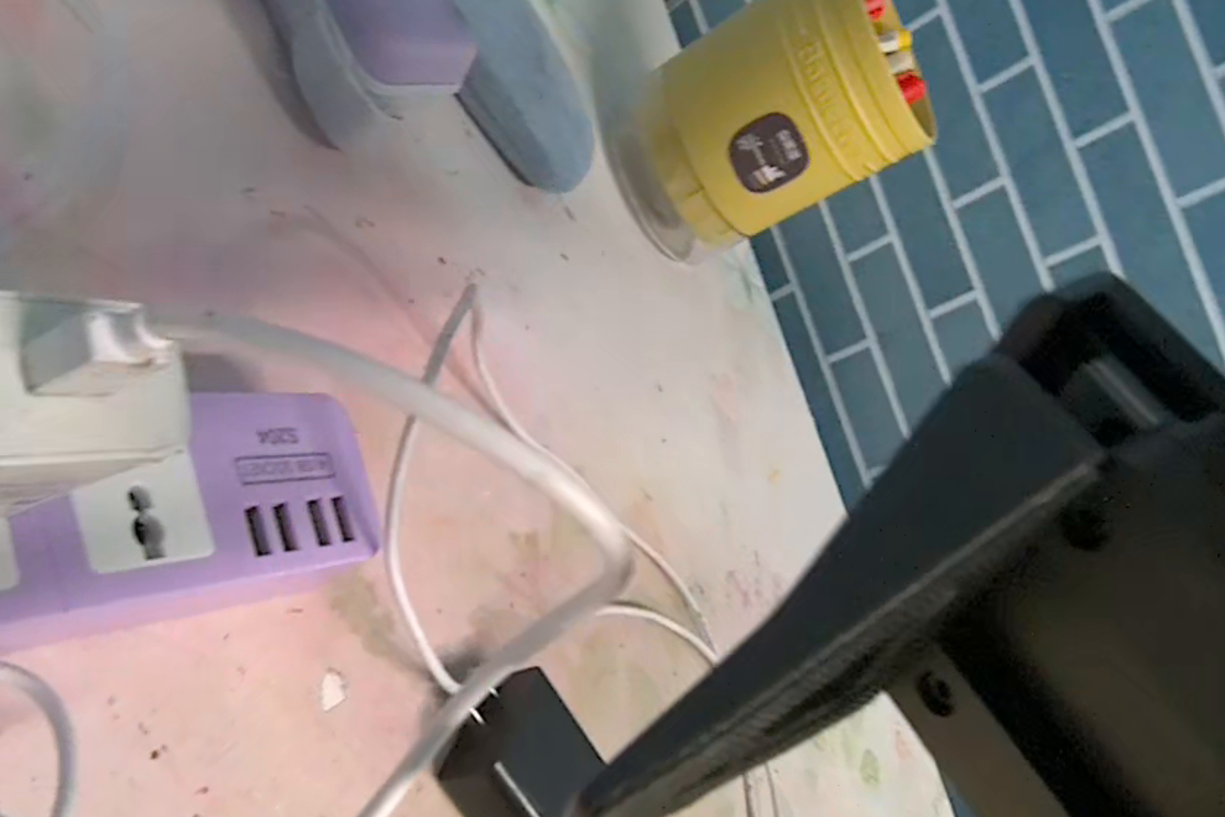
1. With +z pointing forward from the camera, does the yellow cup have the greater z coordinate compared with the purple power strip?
Yes
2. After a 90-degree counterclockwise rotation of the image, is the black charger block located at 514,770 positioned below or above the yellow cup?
Below
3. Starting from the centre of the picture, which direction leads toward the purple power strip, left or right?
Left
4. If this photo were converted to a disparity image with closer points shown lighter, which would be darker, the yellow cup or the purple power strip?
The yellow cup
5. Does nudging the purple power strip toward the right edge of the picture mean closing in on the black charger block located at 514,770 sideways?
Yes
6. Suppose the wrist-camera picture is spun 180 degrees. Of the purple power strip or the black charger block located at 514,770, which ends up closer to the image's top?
The black charger block
